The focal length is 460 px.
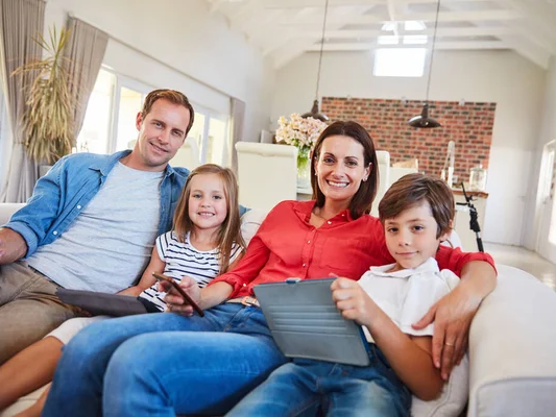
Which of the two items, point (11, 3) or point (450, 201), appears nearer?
point (450, 201)

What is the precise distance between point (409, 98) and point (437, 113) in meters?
0.64

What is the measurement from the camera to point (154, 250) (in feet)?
5.12

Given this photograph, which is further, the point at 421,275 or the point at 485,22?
the point at 485,22

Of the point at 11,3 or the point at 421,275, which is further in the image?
the point at 11,3

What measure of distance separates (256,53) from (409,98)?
326cm

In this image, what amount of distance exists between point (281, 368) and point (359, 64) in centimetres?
943

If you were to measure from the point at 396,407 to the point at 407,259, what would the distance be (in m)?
0.35

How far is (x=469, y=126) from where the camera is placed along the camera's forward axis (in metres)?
9.00

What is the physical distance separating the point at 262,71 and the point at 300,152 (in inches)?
249

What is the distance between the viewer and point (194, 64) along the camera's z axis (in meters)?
6.99

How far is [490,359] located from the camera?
0.81 metres

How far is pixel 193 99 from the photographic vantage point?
7256 millimetres

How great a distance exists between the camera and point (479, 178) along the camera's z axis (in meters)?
7.80

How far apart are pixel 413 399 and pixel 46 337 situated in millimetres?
941

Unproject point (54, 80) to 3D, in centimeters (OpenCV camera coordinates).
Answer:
(-191, -110, 391)

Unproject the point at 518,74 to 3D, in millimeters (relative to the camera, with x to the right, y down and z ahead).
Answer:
(4672, -2599, 8864)

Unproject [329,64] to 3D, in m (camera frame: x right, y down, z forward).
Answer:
(1.11, -3.14, 9.92)

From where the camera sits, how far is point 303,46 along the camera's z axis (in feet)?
32.1

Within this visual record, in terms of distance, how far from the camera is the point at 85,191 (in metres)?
1.64

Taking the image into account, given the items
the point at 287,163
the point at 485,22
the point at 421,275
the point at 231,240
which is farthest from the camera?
the point at 485,22

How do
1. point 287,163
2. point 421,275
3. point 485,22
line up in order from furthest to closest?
point 485,22
point 287,163
point 421,275

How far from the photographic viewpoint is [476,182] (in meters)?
7.53
